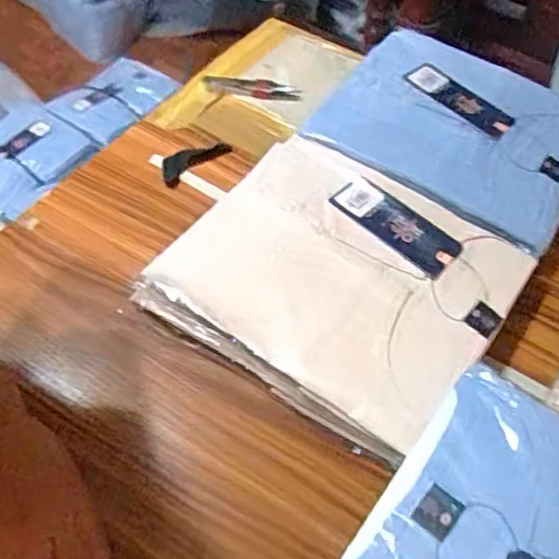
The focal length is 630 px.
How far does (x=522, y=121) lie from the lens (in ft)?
1.936

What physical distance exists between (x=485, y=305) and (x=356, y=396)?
130 millimetres

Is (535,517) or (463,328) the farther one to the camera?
(463,328)

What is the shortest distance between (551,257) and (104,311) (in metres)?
0.399

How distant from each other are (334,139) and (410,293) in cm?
17.8

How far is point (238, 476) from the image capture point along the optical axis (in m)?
0.465

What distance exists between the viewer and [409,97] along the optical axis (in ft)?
1.996

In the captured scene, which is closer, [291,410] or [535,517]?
[535,517]

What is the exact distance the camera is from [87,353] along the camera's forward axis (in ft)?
1.699

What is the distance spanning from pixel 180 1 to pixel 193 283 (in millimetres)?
1614

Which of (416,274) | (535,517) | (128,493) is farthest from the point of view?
(416,274)

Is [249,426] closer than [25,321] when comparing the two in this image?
Yes

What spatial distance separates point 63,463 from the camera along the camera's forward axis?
1.520ft

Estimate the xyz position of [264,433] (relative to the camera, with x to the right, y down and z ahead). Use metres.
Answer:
(-0.008, 0.114, 0.479)

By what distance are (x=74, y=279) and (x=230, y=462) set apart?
208mm

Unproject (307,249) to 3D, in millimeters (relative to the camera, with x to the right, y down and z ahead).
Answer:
(26, -25, 518)

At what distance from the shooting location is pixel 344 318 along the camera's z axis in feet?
1.586

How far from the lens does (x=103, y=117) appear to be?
1.476 metres

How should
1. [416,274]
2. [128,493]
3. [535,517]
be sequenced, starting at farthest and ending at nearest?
[416,274] → [128,493] → [535,517]

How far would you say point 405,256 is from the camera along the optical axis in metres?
0.511

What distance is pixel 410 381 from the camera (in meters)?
0.449

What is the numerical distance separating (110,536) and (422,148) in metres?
0.402

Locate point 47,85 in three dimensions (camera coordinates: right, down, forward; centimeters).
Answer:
(-70.5, -61.0, 207.2)
